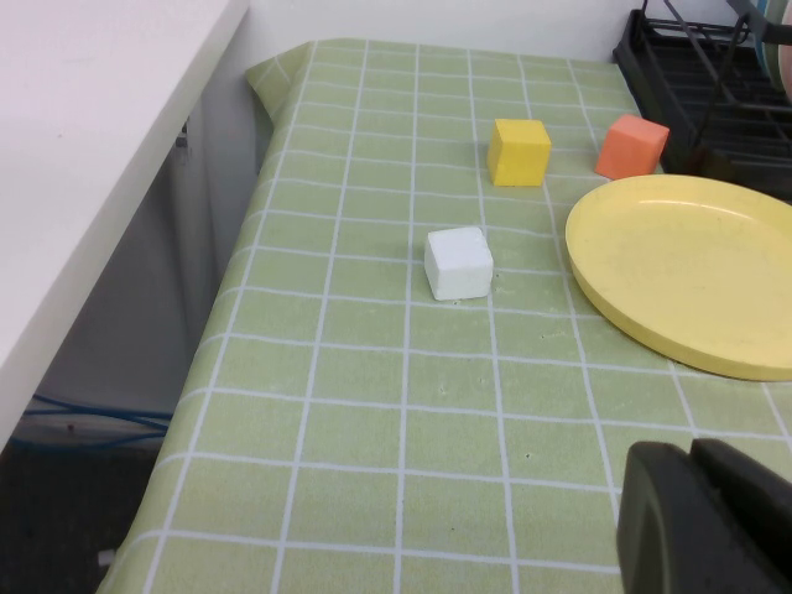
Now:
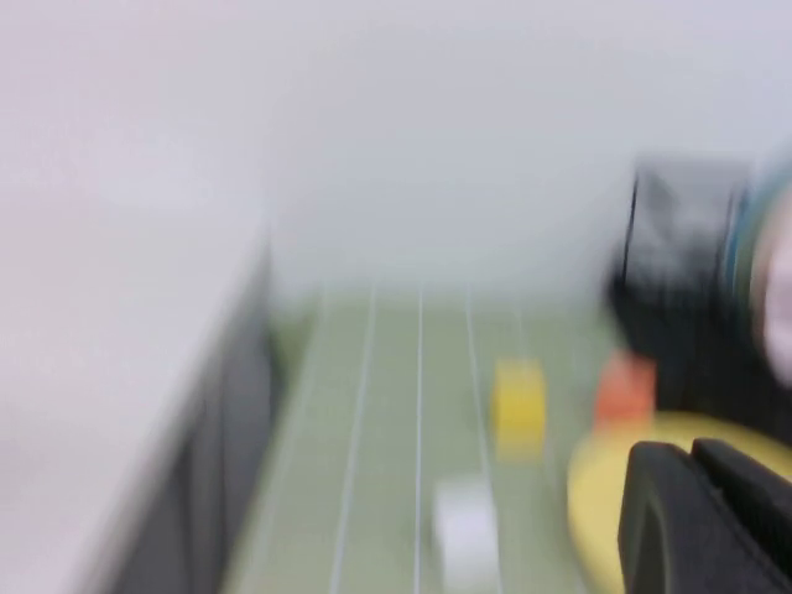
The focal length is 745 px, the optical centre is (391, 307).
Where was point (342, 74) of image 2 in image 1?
out of view
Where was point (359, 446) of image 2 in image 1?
[348, 192]
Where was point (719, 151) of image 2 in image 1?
out of view
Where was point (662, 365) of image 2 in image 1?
[674, 123]
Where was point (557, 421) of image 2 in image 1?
[557, 177]
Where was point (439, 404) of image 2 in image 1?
[434, 155]
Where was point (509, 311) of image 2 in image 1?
[514, 64]
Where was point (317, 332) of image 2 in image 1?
[304, 75]
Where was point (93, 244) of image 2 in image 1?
out of view
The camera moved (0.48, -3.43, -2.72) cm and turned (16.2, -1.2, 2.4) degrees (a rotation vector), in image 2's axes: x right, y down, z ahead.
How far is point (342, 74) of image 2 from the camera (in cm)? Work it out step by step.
Match in image 1: out of view, so can't triangulate
Estimated depth ≈ 78.0 cm
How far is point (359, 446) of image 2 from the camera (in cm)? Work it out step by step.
Match in image 1: (348, 192)
Lens distortion: small
Corrected for the turn = (348, 192) rotated by (-16.2, 1.2, -2.4) degrees = (364, 406)
Disparity in y = 406 - 446 = -40 px
Pixels from centre = 406 - 307 = 99 px
Depth = (focal length · move down - pixels from centre · move ahead) / disparity = (745 · (-3.43) - 99 · (-2.72)) / (-40) = (-2555.35 - (-269.28)) / (-40) = -2286.07 / (-40) = 57.2 cm
